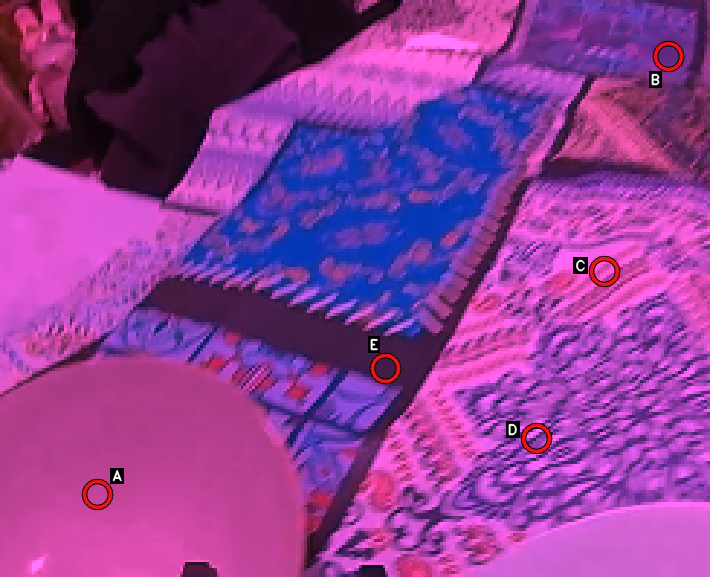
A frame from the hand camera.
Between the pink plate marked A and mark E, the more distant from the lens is mark E.
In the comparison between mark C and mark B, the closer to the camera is mark C.
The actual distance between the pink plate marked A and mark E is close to 12.7 cm.
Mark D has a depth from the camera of 20.9 cm.
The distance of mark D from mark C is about 10.4 cm.
